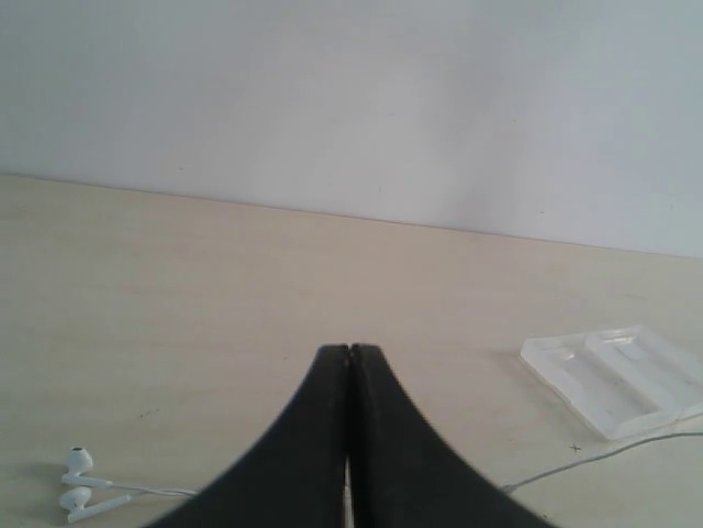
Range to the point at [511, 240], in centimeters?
77.2 cm
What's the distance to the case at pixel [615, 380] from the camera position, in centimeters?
51.6 cm
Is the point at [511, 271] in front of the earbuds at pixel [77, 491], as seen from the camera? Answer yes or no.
no
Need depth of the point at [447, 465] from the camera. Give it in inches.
2.9 in
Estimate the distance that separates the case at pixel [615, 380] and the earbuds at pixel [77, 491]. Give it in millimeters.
455 mm
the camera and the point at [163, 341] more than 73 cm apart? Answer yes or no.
no
